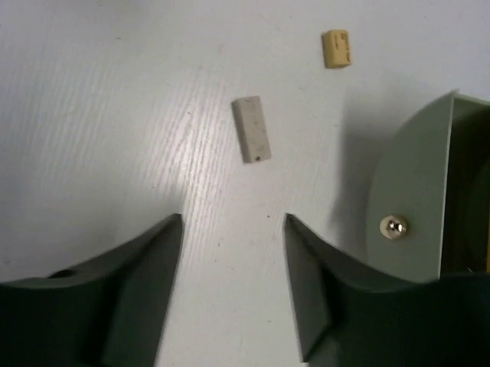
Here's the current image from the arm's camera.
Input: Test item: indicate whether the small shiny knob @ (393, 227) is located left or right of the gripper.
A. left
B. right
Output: B.
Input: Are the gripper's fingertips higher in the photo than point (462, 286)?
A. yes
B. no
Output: A.
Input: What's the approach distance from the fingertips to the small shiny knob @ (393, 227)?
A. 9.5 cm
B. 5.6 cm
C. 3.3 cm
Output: B.
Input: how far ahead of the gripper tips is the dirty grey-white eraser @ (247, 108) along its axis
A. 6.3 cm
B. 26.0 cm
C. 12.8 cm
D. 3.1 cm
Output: C.
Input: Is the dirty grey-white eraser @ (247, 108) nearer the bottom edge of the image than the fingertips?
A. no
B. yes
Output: A.
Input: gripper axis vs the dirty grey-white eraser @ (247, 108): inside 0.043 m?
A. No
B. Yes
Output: B.
